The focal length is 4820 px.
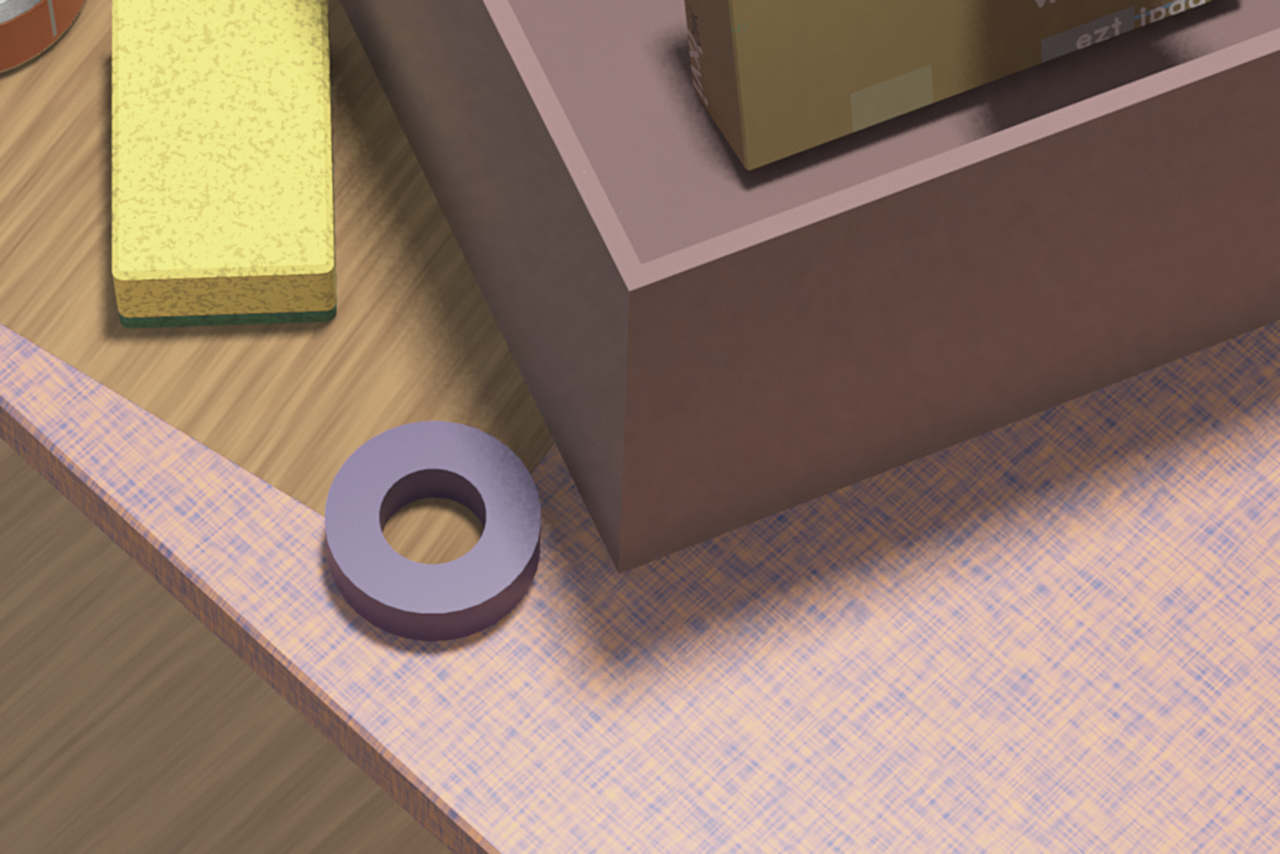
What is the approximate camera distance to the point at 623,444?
1.368 meters

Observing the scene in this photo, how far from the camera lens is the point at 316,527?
144.6 centimetres

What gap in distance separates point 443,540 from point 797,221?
197 mm

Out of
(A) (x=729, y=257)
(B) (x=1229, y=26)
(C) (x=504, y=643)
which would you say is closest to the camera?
(A) (x=729, y=257)

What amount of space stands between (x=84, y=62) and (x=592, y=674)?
26.6 cm

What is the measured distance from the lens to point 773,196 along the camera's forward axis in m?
1.500

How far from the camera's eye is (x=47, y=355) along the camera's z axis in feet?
4.829

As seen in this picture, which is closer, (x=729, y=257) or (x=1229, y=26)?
(x=729, y=257)

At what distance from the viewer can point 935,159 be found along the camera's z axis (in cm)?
131.2

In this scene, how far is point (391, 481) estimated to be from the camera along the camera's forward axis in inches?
56.37

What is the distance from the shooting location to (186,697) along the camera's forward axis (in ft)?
7.710

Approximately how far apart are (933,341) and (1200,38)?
192mm

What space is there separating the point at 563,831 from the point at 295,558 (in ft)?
0.392

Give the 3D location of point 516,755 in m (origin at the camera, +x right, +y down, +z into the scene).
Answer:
(-0.036, 0.096, 1.412)

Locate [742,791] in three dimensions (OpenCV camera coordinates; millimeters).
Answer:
(30, 106, 1408)

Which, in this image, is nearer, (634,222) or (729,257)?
(729,257)

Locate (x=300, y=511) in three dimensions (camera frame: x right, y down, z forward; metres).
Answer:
(-0.102, 0.025, 1.448)

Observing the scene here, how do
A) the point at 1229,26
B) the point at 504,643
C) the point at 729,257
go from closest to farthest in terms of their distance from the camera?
the point at 729,257 → the point at 504,643 → the point at 1229,26

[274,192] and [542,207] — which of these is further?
[274,192]

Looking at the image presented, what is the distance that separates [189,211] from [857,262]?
0.768ft

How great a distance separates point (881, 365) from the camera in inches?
54.91

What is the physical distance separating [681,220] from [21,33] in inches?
8.42

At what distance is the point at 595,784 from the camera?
55.43 inches
